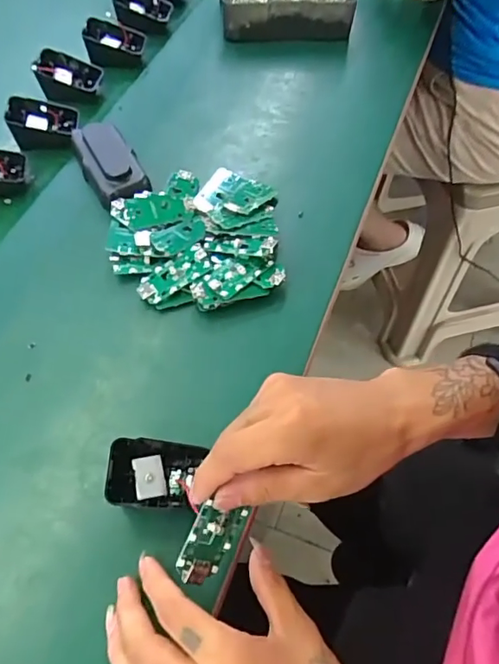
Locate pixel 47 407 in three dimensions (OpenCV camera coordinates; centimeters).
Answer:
(-15.1, 5.7, 39.3)

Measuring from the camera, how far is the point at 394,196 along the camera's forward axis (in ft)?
4.292

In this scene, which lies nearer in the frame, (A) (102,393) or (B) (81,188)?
(A) (102,393)

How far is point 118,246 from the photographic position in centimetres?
45.6

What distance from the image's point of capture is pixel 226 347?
0.426 meters

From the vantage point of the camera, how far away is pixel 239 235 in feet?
1.502

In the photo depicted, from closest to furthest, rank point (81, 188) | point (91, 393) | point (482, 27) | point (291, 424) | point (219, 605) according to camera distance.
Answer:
1. point (291, 424)
2. point (219, 605)
3. point (91, 393)
4. point (81, 188)
5. point (482, 27)

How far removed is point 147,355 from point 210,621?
0.675ft

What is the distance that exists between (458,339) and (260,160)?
2.764ft

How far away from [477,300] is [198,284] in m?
1.134

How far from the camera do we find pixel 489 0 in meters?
0.655

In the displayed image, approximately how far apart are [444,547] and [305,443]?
1.380 feet

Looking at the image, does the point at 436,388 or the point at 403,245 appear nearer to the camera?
the point at 436,388

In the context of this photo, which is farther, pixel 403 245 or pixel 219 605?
pixel 403 245

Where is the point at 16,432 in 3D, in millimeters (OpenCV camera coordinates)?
(-171, 74, 385)

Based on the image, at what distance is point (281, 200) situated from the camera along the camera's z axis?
0.509 m

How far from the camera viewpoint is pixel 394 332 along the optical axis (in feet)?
3.981

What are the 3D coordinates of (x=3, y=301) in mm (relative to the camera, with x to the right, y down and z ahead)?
(-207, -25, 438)

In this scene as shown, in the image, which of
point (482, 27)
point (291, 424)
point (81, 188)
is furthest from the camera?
point (482, 27)

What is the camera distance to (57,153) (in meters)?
0.538

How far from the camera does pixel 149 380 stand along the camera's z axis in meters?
0.410

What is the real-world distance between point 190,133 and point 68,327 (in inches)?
10.11
